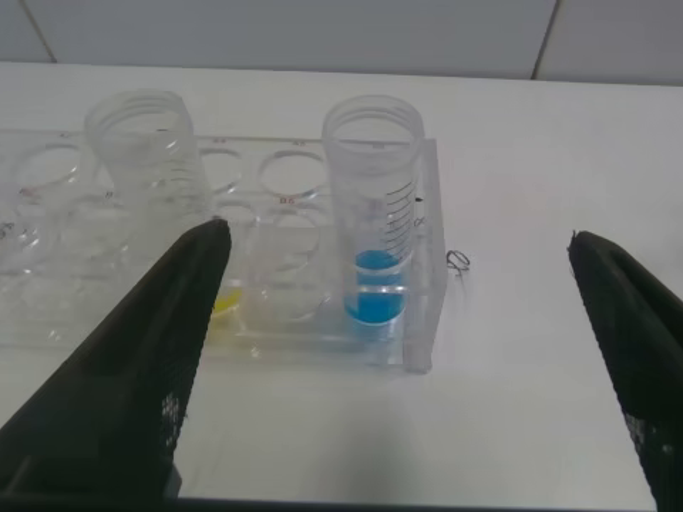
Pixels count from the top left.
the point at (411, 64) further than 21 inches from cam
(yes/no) No.
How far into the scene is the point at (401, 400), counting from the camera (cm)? The depth is 21.1 centimetres.
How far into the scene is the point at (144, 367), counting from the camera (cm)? The depth is 7.9 centimetres.
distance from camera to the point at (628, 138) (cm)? It's about 32.6 centimetres away.
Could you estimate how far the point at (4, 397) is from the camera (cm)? That's 22.0 centimetres.
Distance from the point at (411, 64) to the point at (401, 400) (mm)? About 278 millimetres.
